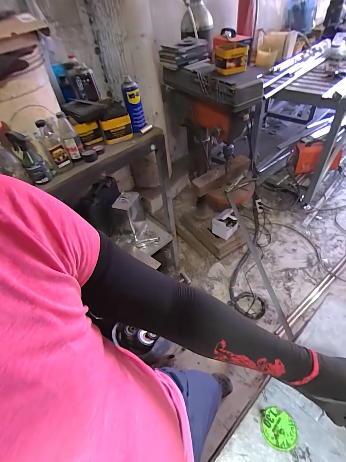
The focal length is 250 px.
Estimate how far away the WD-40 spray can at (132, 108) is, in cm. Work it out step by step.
Edges: (126, 76), (139, 132)
Actual size ≈ 22.6 cm
Size in pixels = sqrt((139 - 126)^2 + (132 - 76)^2) = 57 px
Depth = focal length * actual size / size in pixels = 250 * 22.6 / 57 = 99.1 cm
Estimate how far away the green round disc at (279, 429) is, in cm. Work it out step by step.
Edges: (277, 406), (277, 450)
Actual size ≈ 8.3 cm
Size in pixels = 450 - 406 = 44 px
Depth = focal length * actual size / size in pixels = 250 * 8.3 / 44 = 47.2 cm
